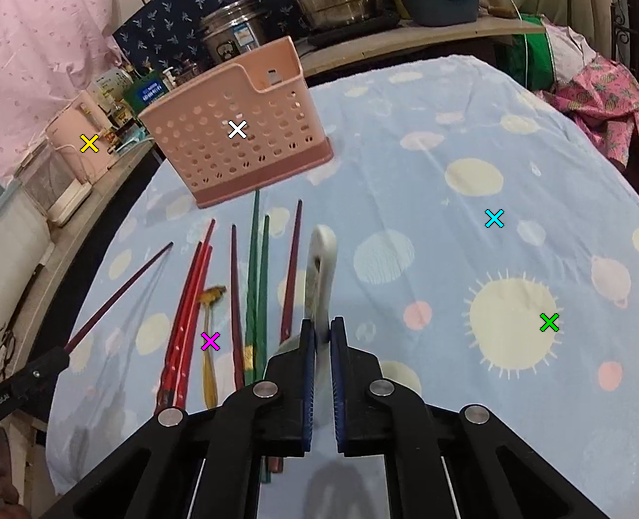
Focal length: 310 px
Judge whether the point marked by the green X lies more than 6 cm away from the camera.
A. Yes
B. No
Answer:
A.
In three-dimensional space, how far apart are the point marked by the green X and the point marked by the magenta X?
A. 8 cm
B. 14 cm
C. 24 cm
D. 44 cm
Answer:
C.
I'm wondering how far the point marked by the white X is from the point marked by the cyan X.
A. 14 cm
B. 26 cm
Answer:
B.
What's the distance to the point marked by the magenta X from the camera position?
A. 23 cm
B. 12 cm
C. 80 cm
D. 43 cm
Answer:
A.
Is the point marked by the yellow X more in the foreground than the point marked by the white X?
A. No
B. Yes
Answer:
A.
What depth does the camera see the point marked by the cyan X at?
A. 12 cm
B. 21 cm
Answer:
B.
